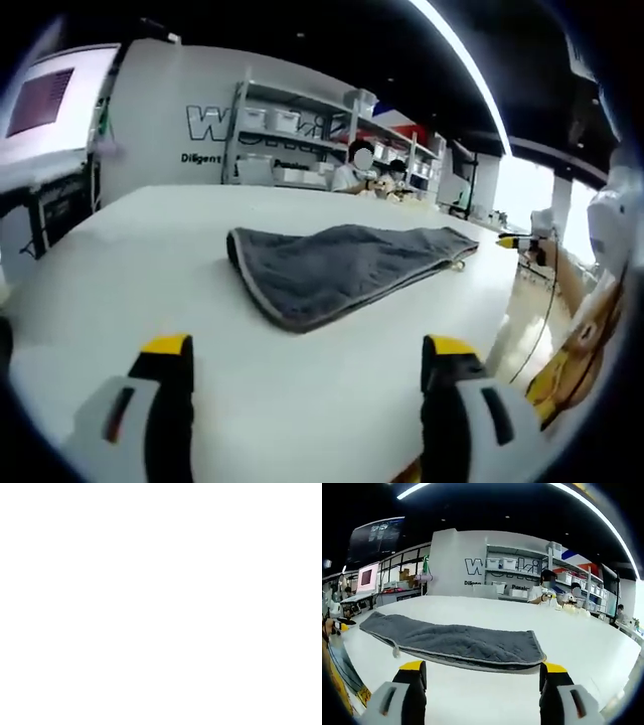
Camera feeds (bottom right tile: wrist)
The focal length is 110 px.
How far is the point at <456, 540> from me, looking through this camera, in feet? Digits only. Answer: 8.0
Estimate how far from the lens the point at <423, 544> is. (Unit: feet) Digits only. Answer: 9.7
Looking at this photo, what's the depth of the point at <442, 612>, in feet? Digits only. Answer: 1.9
